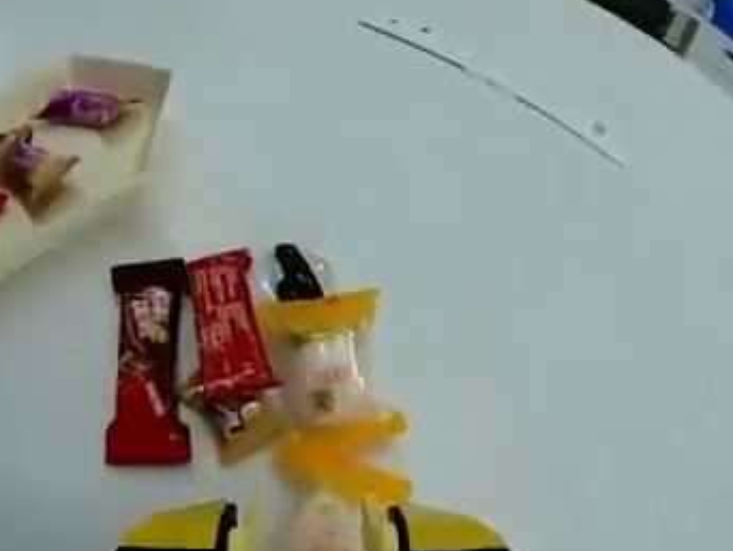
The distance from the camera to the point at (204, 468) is 0.163 m.
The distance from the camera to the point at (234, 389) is 0.165 m.
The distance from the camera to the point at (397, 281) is 0.232 m.
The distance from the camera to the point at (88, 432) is 0.161 m.
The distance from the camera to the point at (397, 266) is 0.238 m.
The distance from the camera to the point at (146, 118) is 0.275 m.
